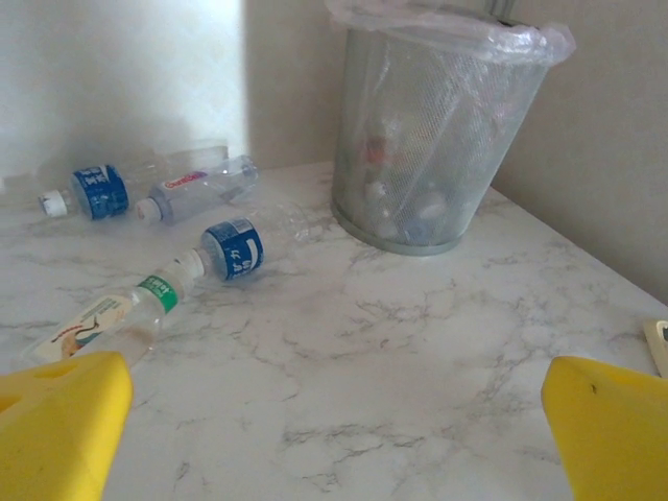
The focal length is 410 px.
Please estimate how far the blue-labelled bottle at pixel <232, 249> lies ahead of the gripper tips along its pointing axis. About 0.316 meters along the axis.
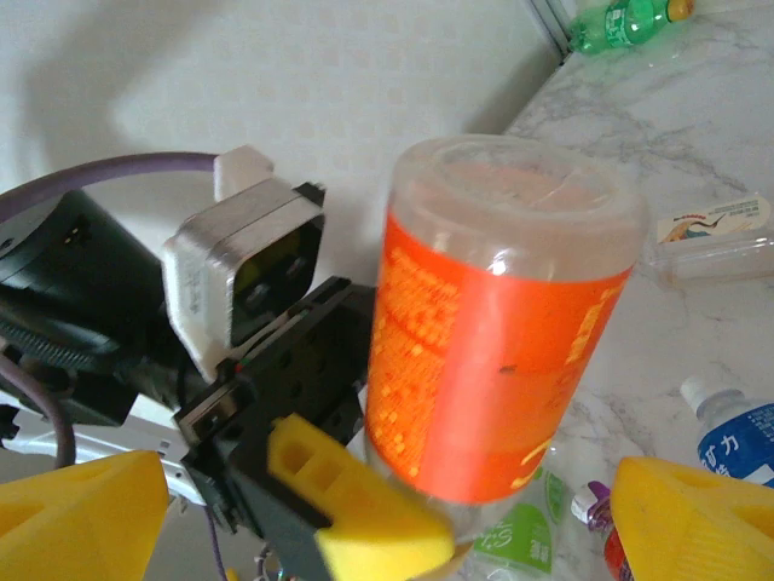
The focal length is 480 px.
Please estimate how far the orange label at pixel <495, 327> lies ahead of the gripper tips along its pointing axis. About 0.014 meters along the axis.
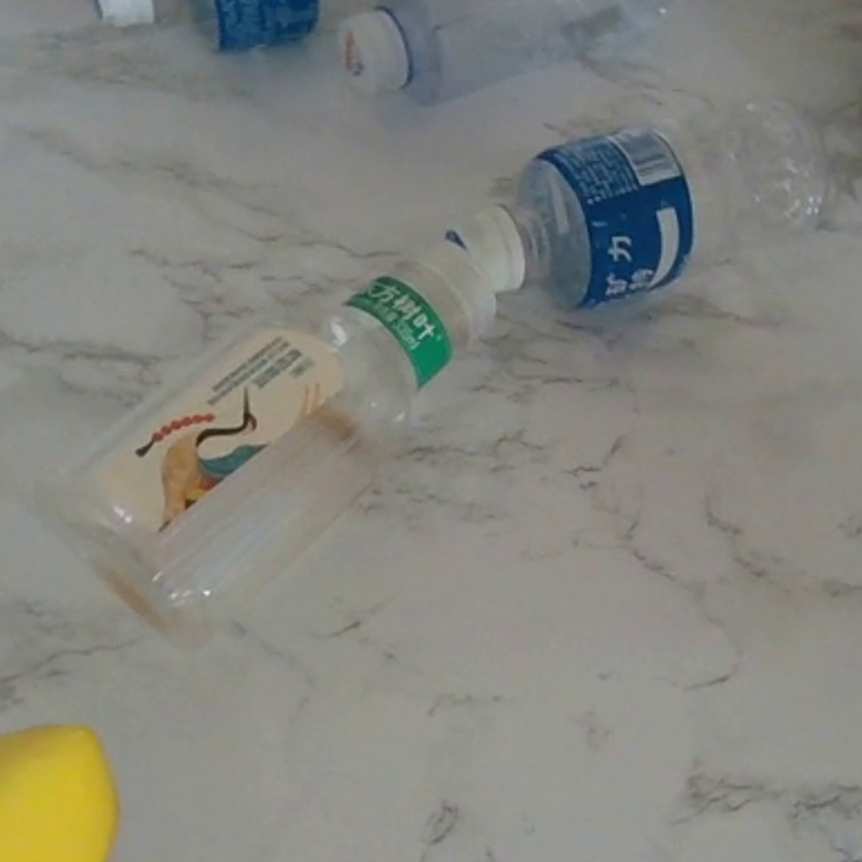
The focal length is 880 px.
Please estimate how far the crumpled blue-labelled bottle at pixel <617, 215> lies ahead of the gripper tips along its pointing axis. About 0.266 meters along the axis.
